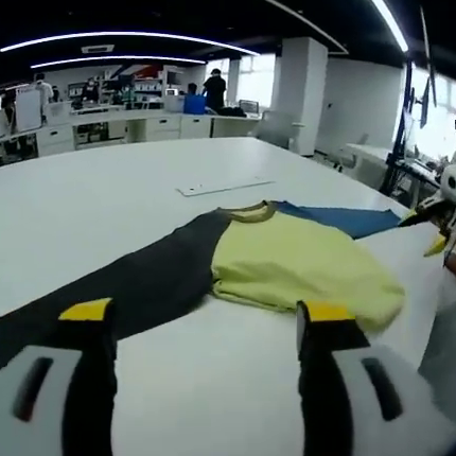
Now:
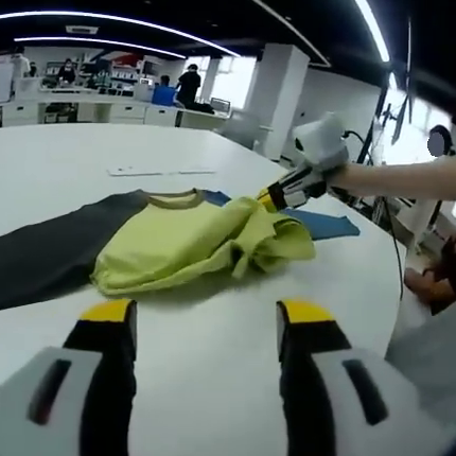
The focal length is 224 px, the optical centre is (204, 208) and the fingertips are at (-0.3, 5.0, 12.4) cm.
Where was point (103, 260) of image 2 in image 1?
[218, 277]
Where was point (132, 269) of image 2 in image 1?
[242, 282]
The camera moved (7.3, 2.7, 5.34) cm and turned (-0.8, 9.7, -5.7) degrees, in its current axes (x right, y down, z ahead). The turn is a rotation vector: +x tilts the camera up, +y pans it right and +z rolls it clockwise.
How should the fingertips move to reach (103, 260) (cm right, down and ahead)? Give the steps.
Match in image 1: (218, 277)
Lens distortion: too large to triangulate
Depth ≈ 22.5 cm
Right of the camera ≈ -11.1 cm
Down from the camera ≈ 5.7 cm
From the fingertips = (right, down, depth) − fingertips = (-11.1, 5.7, 22.5) − (-0.3, 5.0, 12.4) = (-10.8, 0.7, 10.1) cm
Between the fingers? no
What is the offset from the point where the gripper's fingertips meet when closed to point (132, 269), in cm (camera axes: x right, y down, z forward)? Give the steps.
Match in image 1: (242, 282)
Lens distortion: too large to triangulate
Depth ≈ 23.1 cm
Right of the camera ≈ -8.0 cm
Down from the camera ≈ 6.8 cm
From the fingertips = (right, down, depth) − fingertips = (-8.0, 6.8, 23.1) − (-0.3, 5.0, 12.4) = (-7.7, 1.8, 10.7) cm
Between the fingers? no
